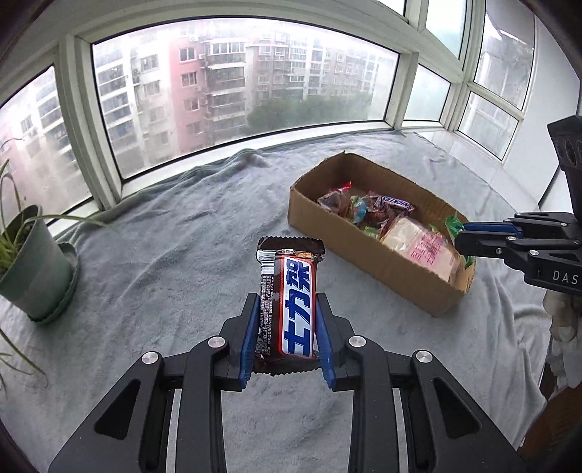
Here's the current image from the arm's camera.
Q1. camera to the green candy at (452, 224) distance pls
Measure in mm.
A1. Somewhere near 148 mm.

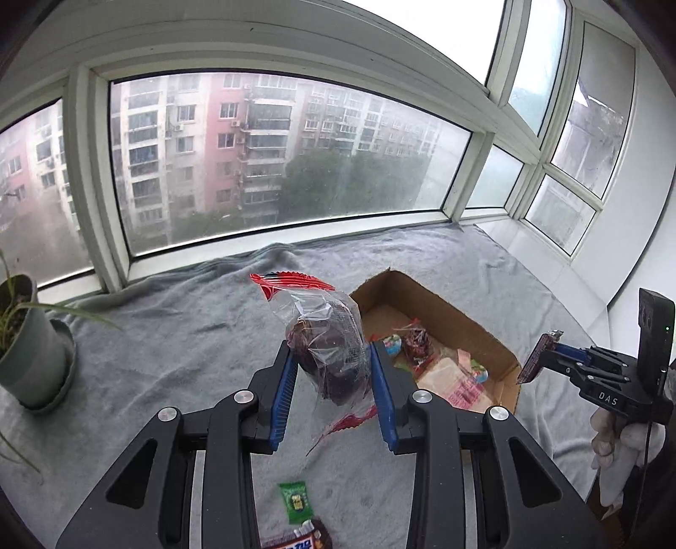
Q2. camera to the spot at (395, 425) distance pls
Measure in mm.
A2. Somewhere near 67 mm.

